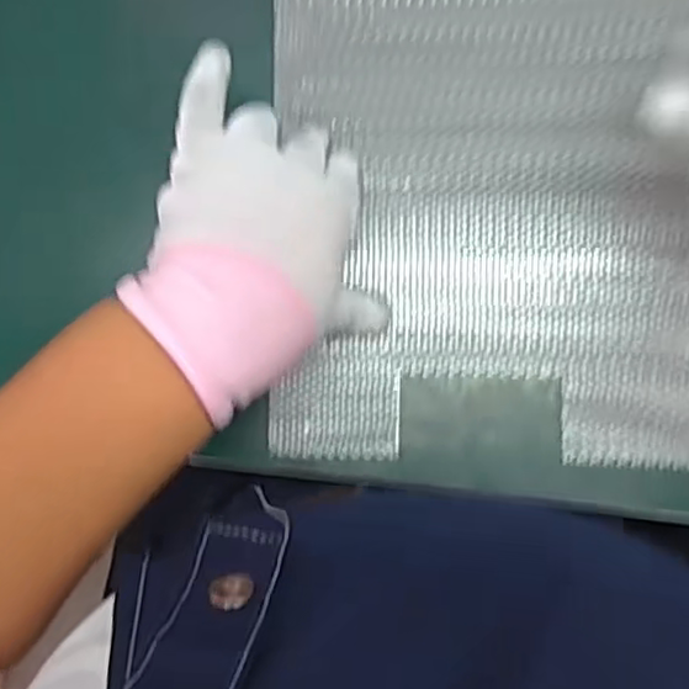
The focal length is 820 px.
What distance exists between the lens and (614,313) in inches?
16.06

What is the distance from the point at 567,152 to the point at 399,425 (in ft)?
0.51

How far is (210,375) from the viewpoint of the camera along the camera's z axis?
29.7 centimetres

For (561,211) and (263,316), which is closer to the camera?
(263,316)

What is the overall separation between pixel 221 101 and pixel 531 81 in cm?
15.8

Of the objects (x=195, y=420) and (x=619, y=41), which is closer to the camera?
(x=195, y=420)

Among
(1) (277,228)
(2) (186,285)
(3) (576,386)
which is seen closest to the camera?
(2) (186,285)

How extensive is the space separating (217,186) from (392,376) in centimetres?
13.2

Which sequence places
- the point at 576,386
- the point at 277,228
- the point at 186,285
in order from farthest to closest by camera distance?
the point at 576,386
the point at 277,228
the point at 186,285

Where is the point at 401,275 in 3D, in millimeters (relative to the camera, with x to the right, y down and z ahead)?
(26, -34, 410)

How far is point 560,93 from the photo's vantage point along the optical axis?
41.4 centimetres

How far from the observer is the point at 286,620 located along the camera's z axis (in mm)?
248

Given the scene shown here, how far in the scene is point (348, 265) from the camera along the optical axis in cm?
40.6

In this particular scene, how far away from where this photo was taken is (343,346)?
0.41m

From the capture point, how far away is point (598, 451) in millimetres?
404

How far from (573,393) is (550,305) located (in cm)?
4.4

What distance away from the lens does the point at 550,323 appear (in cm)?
41.0

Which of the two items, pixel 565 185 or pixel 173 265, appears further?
pixel 565 185

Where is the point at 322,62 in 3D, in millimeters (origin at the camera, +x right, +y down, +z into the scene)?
(-13, -142, 413)

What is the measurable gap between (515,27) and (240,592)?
306 millimetres

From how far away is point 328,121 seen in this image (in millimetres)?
414

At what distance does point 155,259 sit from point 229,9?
17.0cm

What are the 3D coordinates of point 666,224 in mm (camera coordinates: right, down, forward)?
(146, -56, 404)
